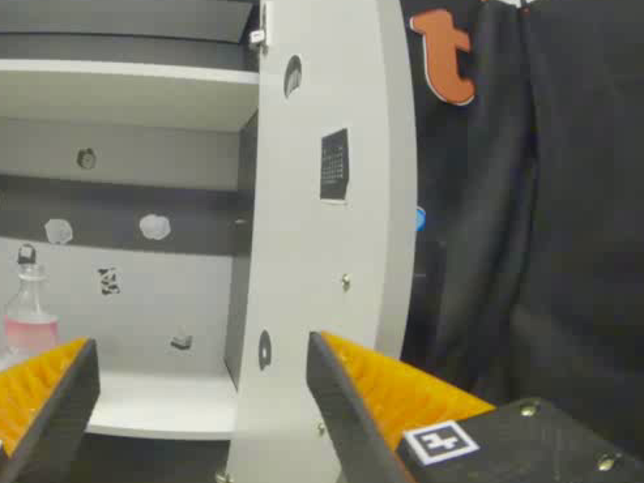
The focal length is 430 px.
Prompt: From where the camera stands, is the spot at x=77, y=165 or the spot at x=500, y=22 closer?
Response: the spot at x=77, y=165

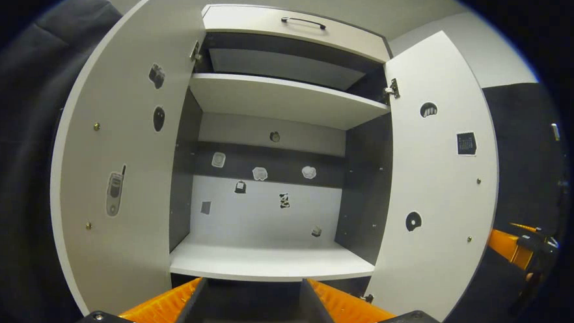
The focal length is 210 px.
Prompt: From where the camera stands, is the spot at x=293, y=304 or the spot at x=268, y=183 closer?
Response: the spot at x=293, y=304

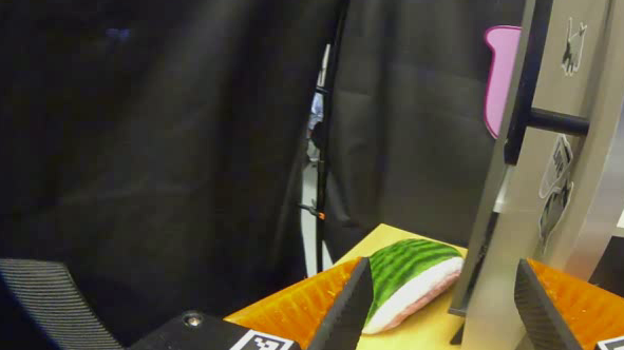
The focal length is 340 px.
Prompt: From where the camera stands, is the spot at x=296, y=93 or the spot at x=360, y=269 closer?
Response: the spot at x=360, y=269

